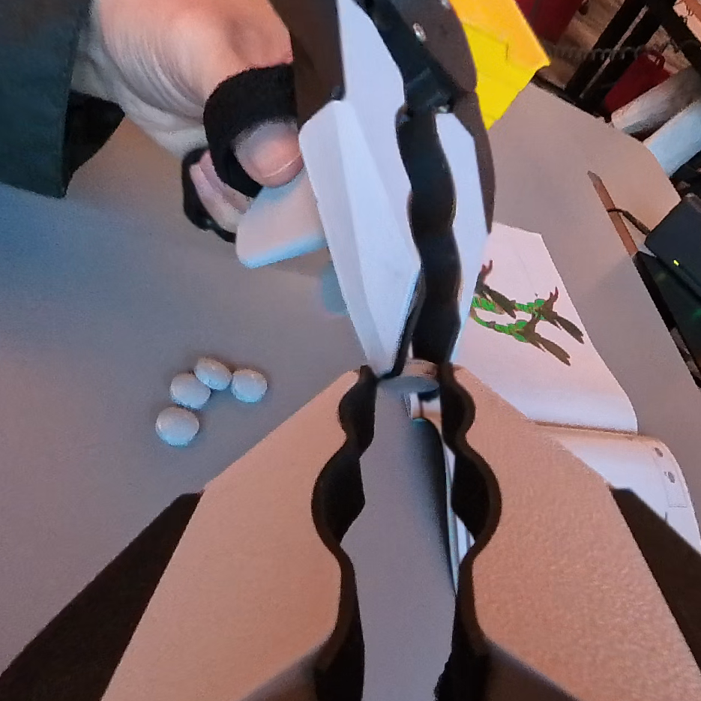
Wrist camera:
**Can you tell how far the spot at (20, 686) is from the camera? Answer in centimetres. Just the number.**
6.7

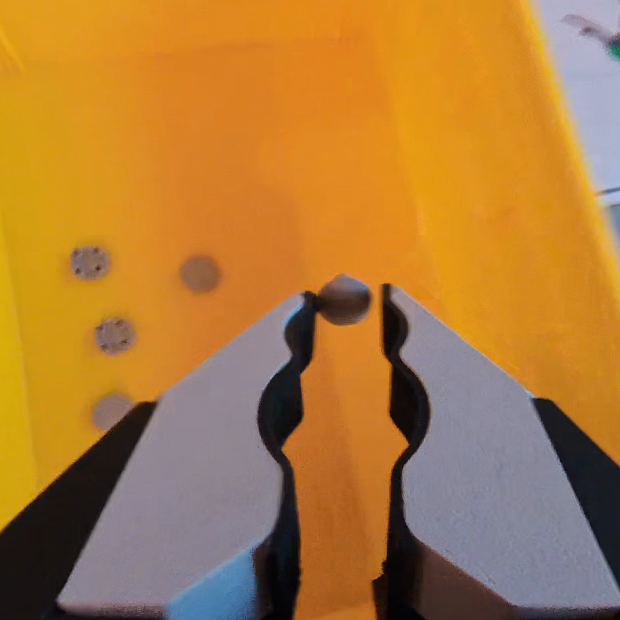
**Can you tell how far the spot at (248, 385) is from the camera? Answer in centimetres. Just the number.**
9.9

